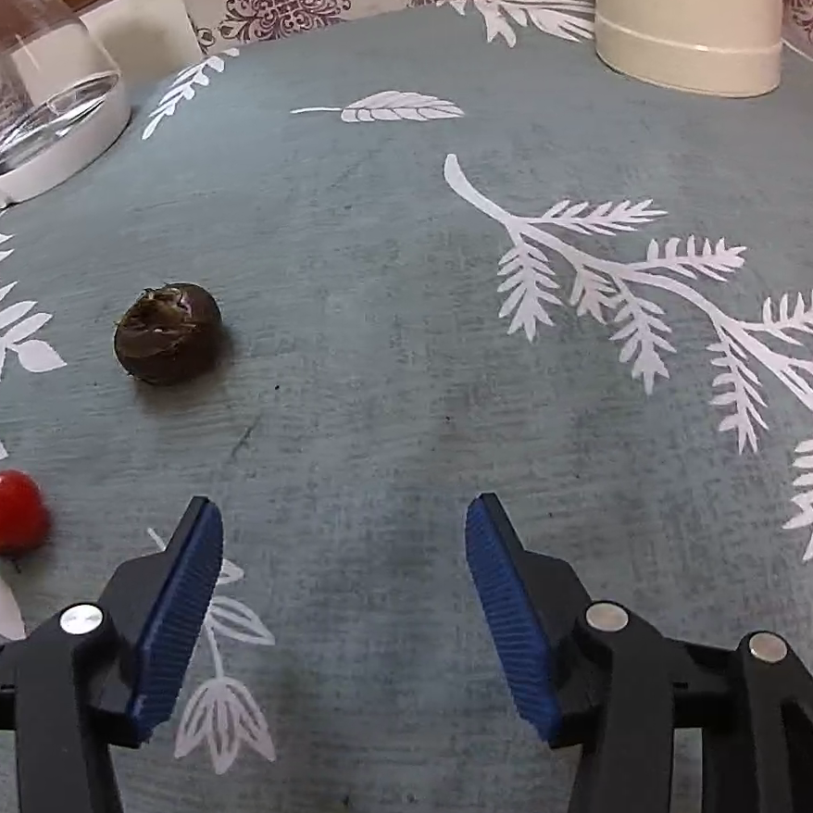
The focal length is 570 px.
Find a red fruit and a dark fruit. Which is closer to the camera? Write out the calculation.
Red fruit: pixel (6, 513), depth: about 15.7 cm
Dark fruit: pixel (166, 338), depth: about 18.8 cm
Compare the depths: 15.7 < 18.8
Closer: red fruit
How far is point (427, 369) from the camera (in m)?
0.171
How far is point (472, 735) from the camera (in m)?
0.101
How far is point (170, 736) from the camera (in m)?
0.116
